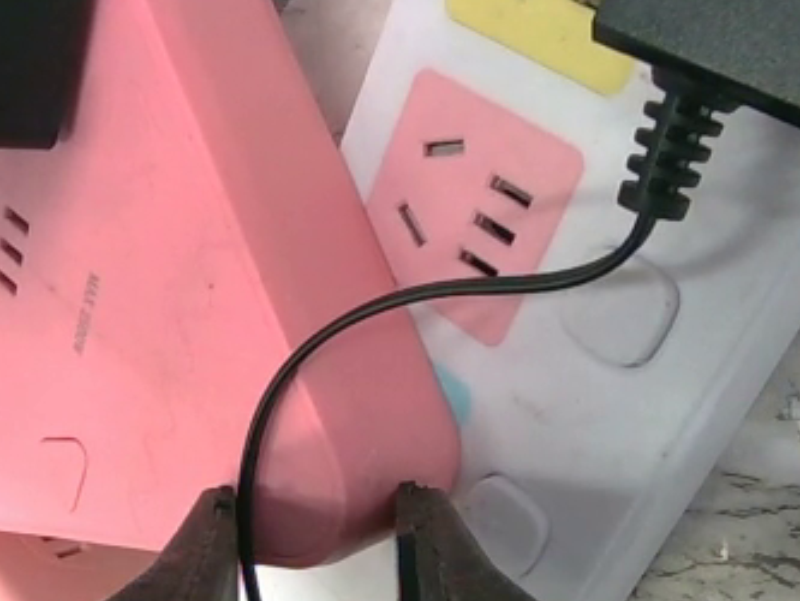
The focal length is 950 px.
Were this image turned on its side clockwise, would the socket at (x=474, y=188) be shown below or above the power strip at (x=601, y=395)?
Above.
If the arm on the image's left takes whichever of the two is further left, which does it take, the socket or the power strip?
The socket.
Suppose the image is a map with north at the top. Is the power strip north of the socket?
No.
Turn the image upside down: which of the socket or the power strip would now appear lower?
The socket.
